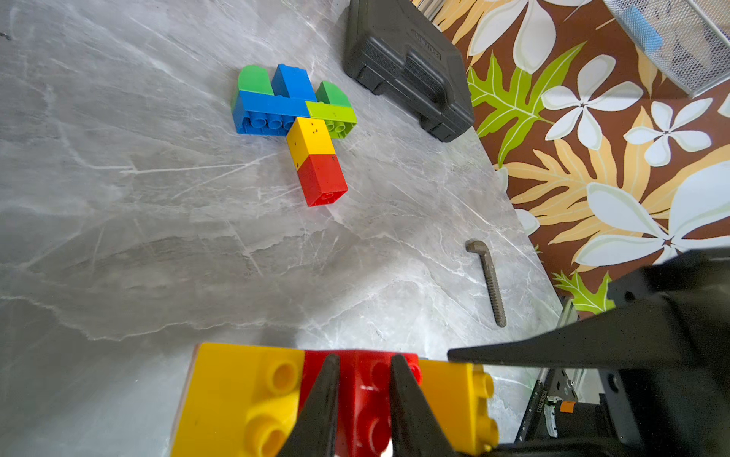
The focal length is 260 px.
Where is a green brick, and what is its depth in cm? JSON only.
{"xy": [254, 81], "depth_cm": 23.3}
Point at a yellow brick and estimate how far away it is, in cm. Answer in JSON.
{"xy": [242, 397], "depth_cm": 8.2}
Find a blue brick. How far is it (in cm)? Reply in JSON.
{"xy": [290, 83], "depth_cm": 25.8}
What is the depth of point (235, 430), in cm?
8.0
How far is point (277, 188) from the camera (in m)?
0.25
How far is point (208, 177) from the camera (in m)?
0.21
